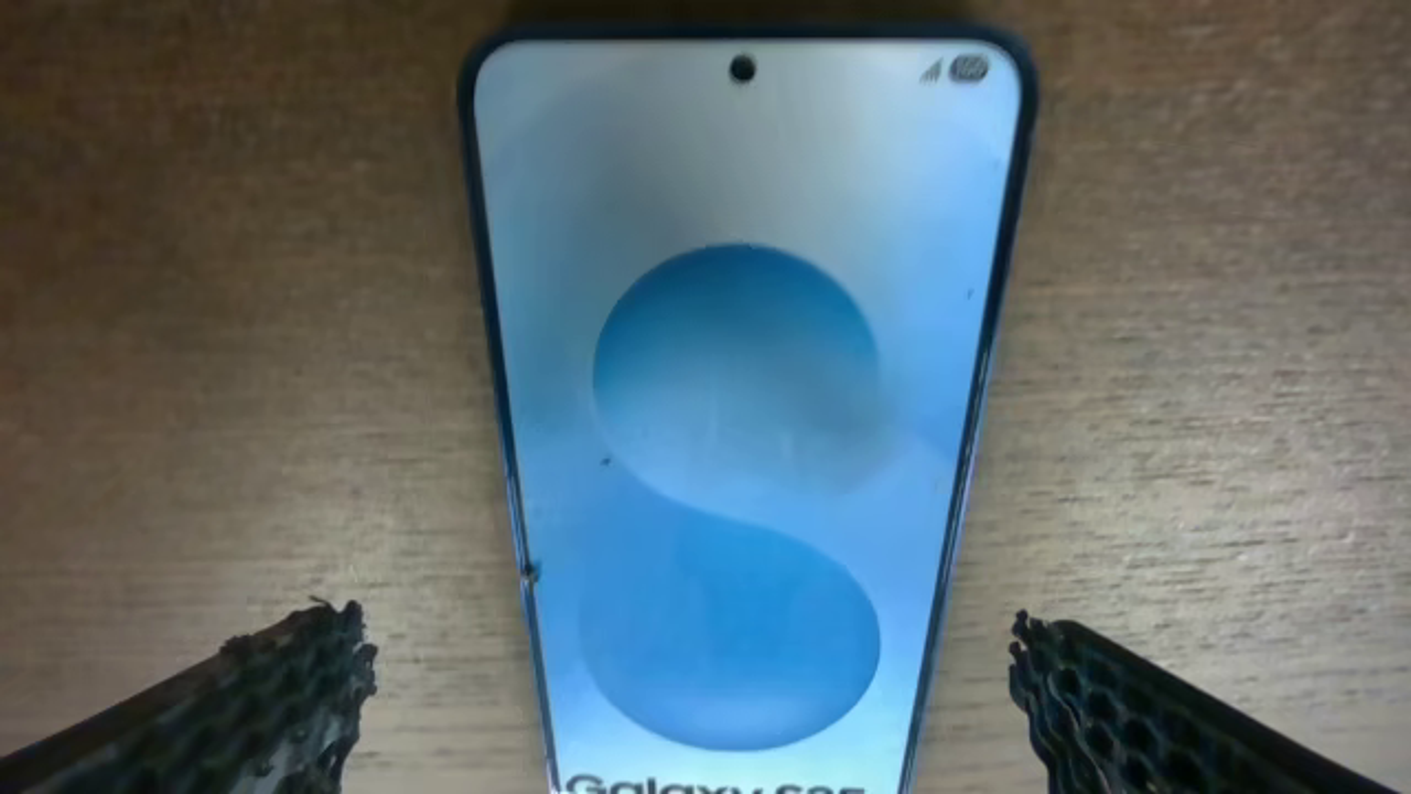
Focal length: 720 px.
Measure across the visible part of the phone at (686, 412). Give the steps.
Actual span ≈ 7.8 cm
Opposite edges: (498, 415), (979, 409)
Span in the image = √((979 - 498)² + (415 - 409)²) = 481 px
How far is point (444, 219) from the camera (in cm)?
11.1
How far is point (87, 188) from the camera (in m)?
0.111
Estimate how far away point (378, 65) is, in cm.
10.2
